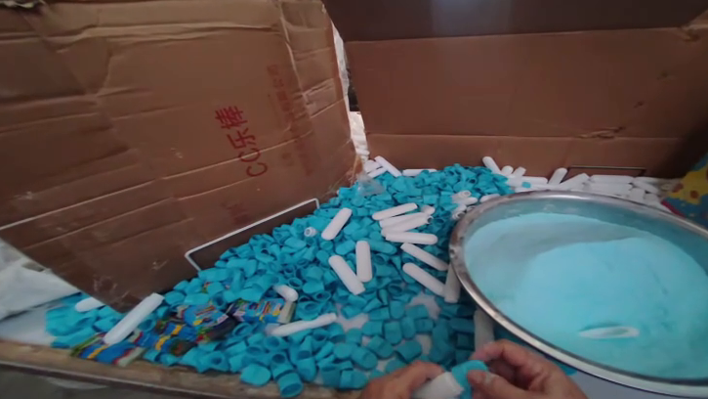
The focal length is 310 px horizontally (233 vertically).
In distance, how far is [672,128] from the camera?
524 millimetres

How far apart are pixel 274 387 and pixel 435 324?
0.220 m

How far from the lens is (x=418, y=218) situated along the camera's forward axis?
0.540 meters

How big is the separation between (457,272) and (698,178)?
528 millimetres

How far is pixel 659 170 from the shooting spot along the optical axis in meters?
0.606

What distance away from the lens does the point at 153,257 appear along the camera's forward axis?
46.7 centimetres

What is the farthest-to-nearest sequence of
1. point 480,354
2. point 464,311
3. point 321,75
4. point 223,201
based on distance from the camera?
point 321,75
point 223,201
point 464,311
point 480,354

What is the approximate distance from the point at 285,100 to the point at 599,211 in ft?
1.881

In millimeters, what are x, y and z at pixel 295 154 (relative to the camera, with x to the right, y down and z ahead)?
(-95, -100, 518)

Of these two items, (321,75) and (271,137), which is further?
(321,75)

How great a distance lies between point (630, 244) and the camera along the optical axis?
39.0 centimetres

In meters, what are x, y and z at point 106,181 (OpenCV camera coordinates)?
(-0.280, -0.029, 0.375)

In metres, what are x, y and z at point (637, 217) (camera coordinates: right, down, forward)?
(0.467, 0.040, 0.468)

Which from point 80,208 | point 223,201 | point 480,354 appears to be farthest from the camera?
point 223,201

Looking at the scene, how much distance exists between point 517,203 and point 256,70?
19.63 inches

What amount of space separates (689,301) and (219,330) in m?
0.609

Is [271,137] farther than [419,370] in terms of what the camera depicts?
Yes

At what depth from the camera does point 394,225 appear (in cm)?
53.9

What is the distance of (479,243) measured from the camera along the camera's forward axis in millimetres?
472

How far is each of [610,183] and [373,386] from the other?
68.6cm

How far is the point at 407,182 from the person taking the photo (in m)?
0.653

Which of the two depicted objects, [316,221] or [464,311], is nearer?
[464,311]

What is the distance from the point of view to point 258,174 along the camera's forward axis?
1.593ft
